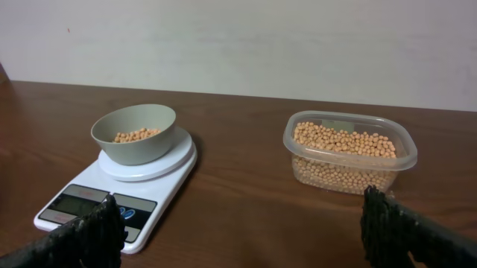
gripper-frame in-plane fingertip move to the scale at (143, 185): left: 5.0 inches / down: 5.1 inches
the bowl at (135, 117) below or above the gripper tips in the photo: above
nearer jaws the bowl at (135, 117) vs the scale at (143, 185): scale
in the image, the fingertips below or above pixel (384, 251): above
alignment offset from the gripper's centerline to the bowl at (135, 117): left: 6.8 inches / down: 2.9 inches
